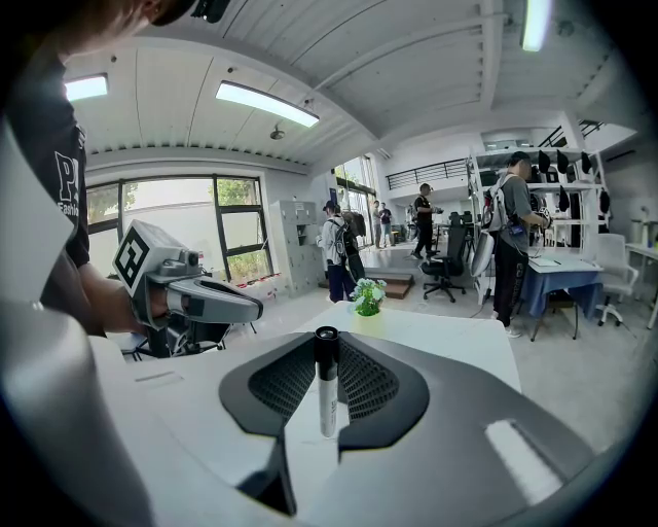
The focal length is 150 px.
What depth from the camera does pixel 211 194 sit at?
2343 millimetres

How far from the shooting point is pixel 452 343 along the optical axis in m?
0.35

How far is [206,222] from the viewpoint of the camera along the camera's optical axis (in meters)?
2.32

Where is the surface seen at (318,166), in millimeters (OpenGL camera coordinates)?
(-271, 2180, -3344)

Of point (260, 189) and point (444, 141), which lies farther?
point (444, 141)

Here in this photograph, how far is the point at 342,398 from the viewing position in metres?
0.26

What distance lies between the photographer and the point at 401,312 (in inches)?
22.92

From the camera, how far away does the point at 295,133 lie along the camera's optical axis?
85.20 inches

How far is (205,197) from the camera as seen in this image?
89.49 inches

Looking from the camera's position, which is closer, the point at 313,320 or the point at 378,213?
the point at 313,320

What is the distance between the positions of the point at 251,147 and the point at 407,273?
368.9 centimetres

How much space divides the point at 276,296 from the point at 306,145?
302.4cm

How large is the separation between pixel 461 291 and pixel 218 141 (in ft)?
14.65

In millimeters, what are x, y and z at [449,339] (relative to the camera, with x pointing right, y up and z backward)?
(363, -244, -369)

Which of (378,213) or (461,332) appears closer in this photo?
(461,332)

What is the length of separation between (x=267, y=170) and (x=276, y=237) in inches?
57.46

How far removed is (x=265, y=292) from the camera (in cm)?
270.8
